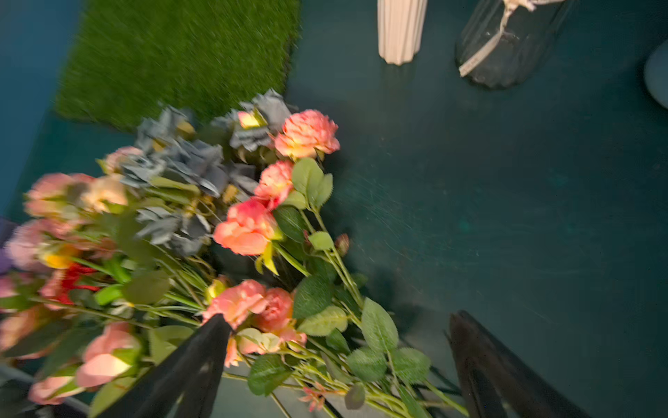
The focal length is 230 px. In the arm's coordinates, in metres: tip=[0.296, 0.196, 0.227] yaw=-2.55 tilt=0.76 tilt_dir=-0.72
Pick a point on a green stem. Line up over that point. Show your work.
Green stem: pixel (439, 394)
Where the gripper would land: (373, 289)
Gap right in the image ≈ 0.068 m
Gap up in the image ≈ -0.101 m
Image right, in the arm's axes = (cos(yaw), sin(yaw)) = (cos(-2.55), sin(-2.55)) = (-0.830, -0.558)
Image up, in the arm's axes = (-sin(yaw), cos(yaw)) = (0.558, -0.830)
Move = gap right × image right + gap up × image up = 0.068 × (-0.830, -0.558) + (-0.101) × (0.558, -0.830) = (-0.113, 0.046) m
Target = tip + move = (0.296, 0.196) + (-0.113, 0.046) = (0.183, 0.242) m
Distance to move = √((-0.113)² + 0.046²) = 0.122 m
Lined up to begin with (within 0.02 m)? 0.122 ≥ 0.02, so no
